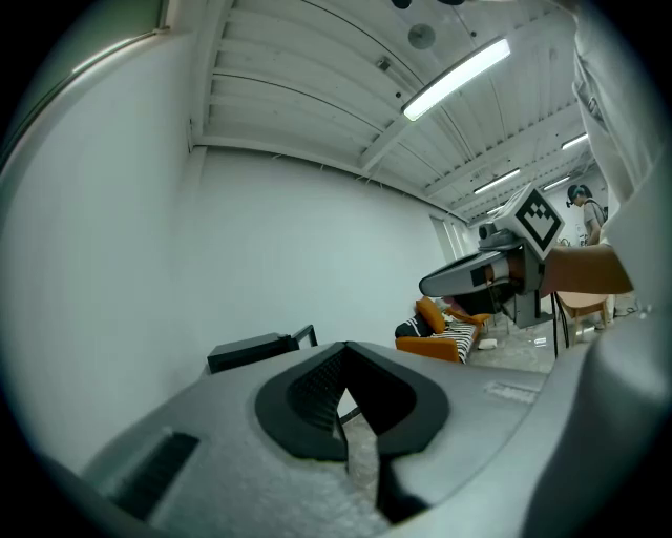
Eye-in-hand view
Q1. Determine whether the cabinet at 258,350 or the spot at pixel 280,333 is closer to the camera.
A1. The cabinet at 258,350.

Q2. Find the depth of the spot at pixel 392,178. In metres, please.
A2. 2.487 metres.

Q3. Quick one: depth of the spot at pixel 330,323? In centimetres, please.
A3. 135.5 centimetres.

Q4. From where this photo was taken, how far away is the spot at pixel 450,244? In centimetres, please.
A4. 404.0 centimetres.

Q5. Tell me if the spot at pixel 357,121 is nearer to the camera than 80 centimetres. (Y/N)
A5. N.

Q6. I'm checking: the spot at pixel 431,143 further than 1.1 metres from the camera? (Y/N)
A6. Y.

